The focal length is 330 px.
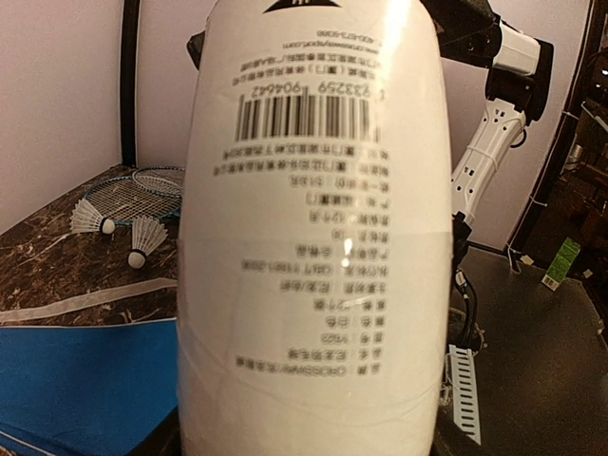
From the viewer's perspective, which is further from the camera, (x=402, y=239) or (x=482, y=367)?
(x=482, y=367)

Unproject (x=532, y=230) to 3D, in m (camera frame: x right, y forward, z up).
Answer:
(0.543, 0.613, -0.003)

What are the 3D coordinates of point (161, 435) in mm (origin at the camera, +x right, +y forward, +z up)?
(-32, 63, -49)

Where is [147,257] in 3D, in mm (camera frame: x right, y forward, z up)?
(-236, 484, -46)

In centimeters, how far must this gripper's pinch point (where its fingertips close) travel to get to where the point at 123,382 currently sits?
28.8

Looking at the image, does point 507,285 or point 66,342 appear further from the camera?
point 507,285

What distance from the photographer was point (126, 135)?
78.3 centimetres

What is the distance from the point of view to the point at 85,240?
19.22 inches

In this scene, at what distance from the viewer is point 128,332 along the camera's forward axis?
347 millimetres

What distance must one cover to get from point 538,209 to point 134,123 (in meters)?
1.029

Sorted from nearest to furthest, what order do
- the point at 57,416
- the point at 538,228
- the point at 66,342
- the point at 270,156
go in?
the point at 270,156 < the point at 57,416 < the point at 66,342 < the point at 538,228

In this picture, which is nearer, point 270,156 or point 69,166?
point 270,156

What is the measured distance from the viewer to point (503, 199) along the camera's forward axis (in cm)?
62.8

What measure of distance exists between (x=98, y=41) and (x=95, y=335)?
0.657 meters

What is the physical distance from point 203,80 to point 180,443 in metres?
0.080

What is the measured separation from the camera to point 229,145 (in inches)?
2.07

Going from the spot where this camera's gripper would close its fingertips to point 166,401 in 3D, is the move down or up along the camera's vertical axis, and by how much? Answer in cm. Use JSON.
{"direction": "down", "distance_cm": 11.9}

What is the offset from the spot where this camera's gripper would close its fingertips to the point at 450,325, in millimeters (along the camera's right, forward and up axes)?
(239, 363, -96)

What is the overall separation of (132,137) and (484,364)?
93.8 centimetres

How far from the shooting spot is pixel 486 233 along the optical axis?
0.676m

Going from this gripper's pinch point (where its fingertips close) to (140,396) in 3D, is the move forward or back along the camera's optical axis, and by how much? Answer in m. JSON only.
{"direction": "forward", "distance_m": 0.185}

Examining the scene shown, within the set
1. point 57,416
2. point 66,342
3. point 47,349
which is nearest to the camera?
point 57,416

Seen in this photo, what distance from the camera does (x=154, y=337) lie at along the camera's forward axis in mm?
345

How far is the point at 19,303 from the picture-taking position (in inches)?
13.44

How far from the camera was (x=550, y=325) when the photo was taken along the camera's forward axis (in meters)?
0.469

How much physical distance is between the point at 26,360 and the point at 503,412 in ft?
1.893

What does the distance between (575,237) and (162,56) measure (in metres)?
1.083
